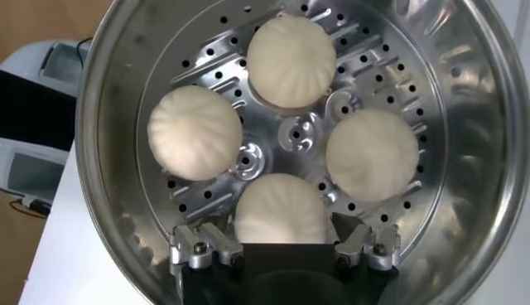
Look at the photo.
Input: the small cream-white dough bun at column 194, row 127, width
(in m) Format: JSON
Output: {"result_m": 0.070}
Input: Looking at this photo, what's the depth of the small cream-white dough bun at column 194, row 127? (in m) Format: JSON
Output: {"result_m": 0.196}
